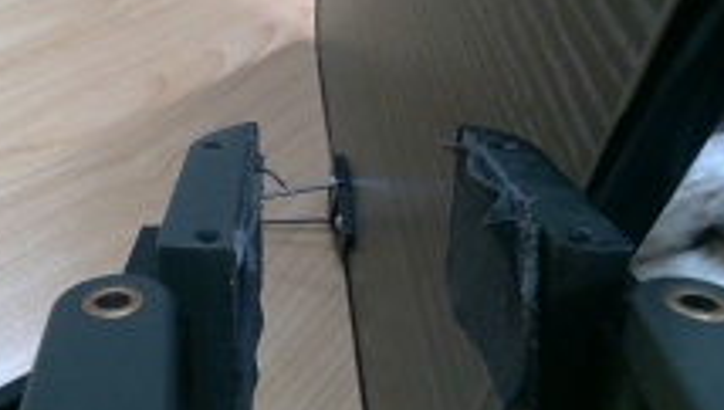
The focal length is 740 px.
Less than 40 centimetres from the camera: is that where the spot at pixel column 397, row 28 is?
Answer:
Yes
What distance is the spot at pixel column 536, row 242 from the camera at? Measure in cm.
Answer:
Approximately 8.3 centimetres
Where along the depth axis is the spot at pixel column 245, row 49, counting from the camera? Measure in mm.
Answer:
Approximately 401 millimetres
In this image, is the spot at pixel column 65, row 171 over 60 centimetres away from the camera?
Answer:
No
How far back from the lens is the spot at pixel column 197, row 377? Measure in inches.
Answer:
Approximately 3.2 inches
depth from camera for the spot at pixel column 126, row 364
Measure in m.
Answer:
Approximately 0.063 metres
